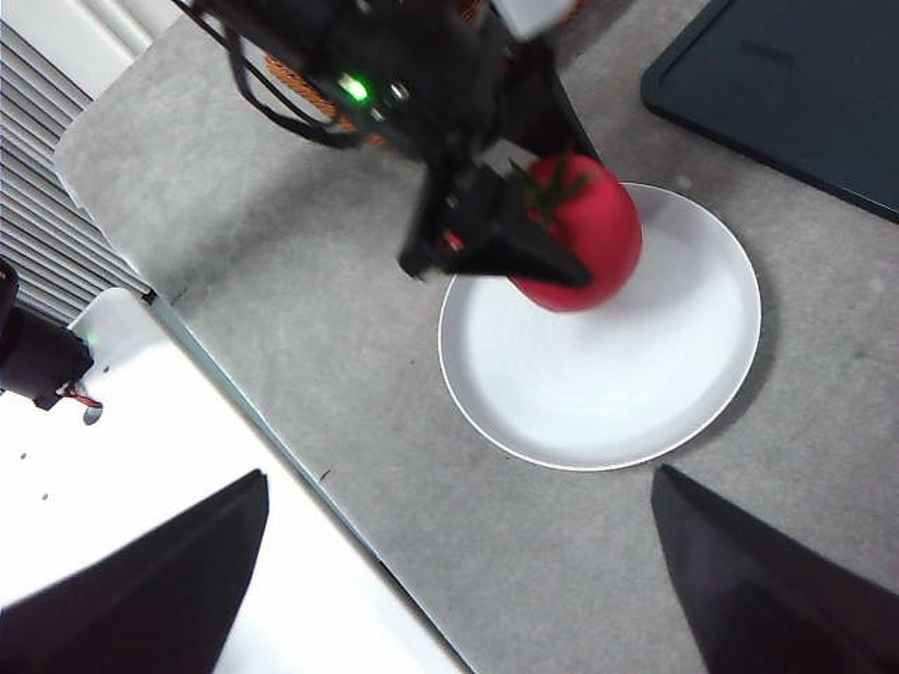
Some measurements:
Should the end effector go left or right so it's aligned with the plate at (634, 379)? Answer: right
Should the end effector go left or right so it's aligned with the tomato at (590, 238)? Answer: right
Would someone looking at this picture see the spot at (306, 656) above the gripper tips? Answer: no
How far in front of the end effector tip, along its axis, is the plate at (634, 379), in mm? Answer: 222 mm
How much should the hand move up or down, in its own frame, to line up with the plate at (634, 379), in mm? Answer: down 82 mm
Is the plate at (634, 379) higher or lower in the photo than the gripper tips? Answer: higher
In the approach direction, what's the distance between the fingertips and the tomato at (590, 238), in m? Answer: 0.206 m
